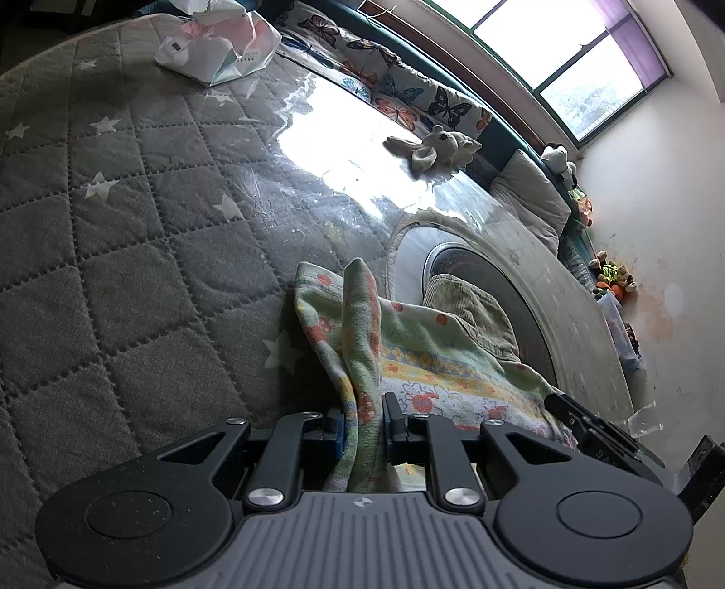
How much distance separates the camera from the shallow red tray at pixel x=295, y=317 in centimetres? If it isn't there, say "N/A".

N/A

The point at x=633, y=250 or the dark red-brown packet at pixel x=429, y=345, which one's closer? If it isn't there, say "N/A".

N/A

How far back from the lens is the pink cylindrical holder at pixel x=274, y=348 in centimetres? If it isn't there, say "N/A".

N/A

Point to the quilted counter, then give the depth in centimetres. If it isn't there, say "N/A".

x=136, y=226, 14.7 centimeters

